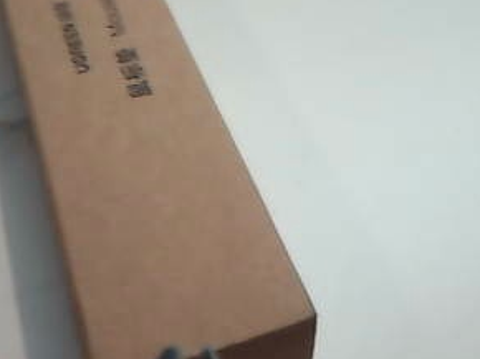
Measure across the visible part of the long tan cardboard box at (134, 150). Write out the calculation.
True size ≈ 6.3 cm
Endpoints: (47, 172), (226, 129)
Apparent size = √((226 − 47)² + (172 − 129)²) = 184 px
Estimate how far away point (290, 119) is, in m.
0.372
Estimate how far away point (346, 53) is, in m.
0.412
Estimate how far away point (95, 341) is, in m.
0.208
